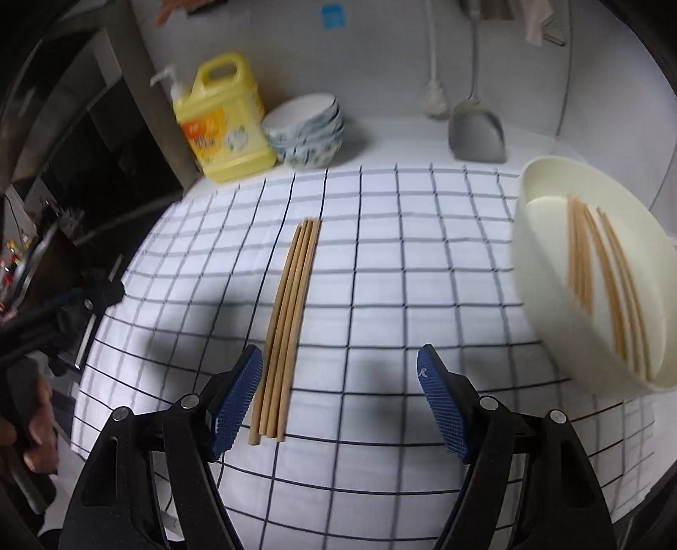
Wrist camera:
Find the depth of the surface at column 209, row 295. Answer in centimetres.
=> 26.8
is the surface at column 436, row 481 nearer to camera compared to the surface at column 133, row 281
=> yes
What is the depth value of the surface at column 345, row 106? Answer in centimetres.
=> 36.4
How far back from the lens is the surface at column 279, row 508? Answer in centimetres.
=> 14.1
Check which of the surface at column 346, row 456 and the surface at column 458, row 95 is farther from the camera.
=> surface at column 458, row 95
